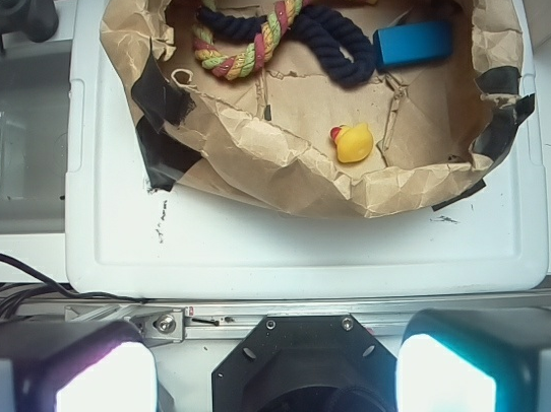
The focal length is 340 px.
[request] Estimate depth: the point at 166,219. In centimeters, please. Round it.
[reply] ~28 centimetres
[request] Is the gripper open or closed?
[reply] Open
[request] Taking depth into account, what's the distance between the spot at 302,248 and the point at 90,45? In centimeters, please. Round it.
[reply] ~26 centimetres
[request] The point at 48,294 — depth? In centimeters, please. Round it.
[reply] ~29 centimetres
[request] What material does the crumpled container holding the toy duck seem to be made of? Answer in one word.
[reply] Paper
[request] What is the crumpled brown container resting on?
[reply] A white plastic surface
